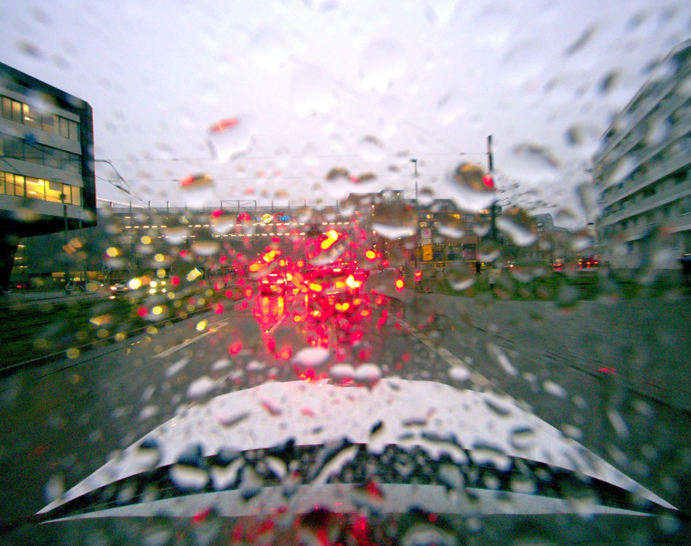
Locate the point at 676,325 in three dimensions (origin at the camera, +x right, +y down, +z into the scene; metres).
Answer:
(6.91, 1.07, 5.93)

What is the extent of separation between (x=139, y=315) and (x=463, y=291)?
614 inches

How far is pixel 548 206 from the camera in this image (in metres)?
12.8

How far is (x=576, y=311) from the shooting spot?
320 inches

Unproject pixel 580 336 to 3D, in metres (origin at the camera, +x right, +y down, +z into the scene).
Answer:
(4.73, 1.26, 5.73)

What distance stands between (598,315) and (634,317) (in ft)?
2.18

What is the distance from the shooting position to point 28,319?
436 inches

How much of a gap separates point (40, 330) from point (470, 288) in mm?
19667

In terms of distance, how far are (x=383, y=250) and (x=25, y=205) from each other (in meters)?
36.6

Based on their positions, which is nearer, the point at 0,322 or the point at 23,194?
the point at 0,322

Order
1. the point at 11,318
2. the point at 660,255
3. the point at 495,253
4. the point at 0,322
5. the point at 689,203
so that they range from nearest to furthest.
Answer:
the point at 0,322 < the point at 11,318 < the point at 495,253 < the point at 689,203 < the point at 660,255

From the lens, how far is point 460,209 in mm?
16230

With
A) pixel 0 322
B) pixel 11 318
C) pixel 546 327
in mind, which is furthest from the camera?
pixel 11 318

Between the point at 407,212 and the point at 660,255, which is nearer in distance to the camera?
the point at 407,212

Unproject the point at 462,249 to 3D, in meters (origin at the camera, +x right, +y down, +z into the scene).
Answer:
(6.79, -1.34, 16.44)

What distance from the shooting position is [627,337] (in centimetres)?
535

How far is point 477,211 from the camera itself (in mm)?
15878

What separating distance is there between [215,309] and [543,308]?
12671 millimetres

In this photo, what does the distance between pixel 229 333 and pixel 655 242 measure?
157 feet

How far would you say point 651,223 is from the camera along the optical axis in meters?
33.4

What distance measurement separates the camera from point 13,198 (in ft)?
91.3

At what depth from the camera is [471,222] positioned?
16.0m

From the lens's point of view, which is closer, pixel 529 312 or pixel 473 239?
pixel 529 312
